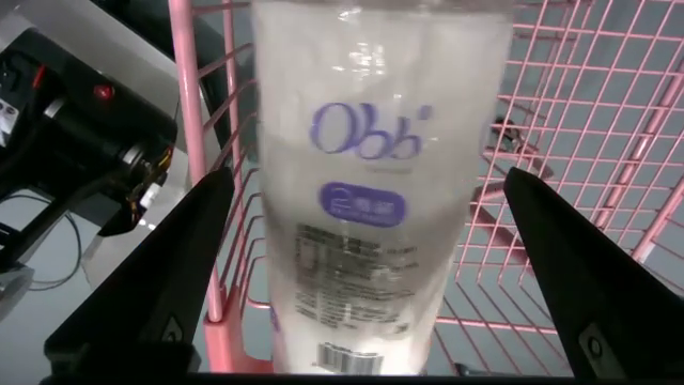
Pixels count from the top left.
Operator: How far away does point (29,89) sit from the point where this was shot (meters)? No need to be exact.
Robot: ~0.60 meters
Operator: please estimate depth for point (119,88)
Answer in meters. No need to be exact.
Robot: ~0.59 meters
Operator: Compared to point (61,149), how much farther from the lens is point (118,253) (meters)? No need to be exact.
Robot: ~0.12 meters
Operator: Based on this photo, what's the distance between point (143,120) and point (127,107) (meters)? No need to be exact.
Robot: ~0.03 meters
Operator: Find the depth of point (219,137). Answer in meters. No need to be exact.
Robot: ~0.69 meters
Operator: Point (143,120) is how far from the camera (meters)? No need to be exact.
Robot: ~0.62 meters
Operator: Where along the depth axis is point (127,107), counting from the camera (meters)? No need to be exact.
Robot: ~0.61 meters
